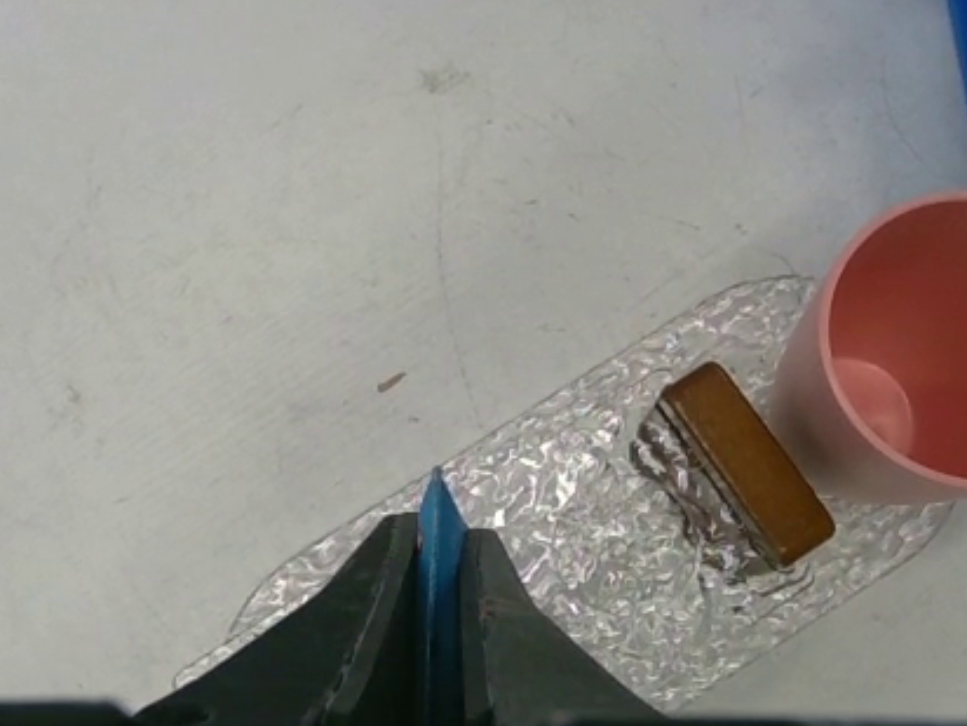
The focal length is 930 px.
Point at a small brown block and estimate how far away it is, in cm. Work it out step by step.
Position in the image: (702, 405)
Edge pixels: (685, 377), (808, 551)
Size in pixels = √((808 − 685)² + (551 − 377)²) = 213 px
Physical size ≈ 5.8 cm
Depth = focal length × physical size / size in pixels = 930 × 5.8 / 213 = 25.3 cm
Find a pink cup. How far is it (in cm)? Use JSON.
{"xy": [958, 363], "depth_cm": 29.6}
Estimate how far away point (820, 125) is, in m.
0.363
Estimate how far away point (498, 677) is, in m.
0.084
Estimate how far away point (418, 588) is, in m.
0.119
